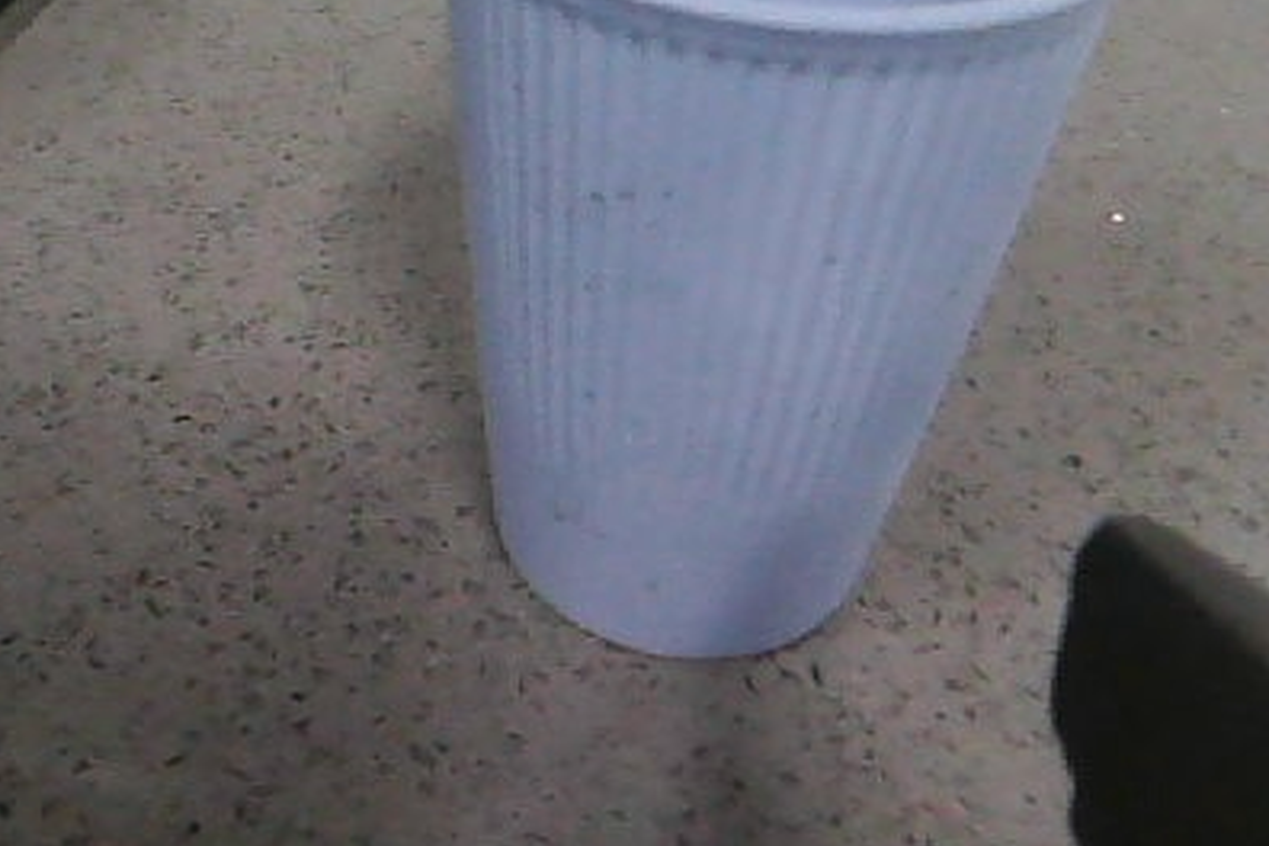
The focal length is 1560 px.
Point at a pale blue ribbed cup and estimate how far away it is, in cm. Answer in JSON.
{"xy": [764, 91], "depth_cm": 15.7}
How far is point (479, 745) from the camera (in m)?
0.206
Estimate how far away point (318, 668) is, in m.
0.214
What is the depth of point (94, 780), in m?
0.198
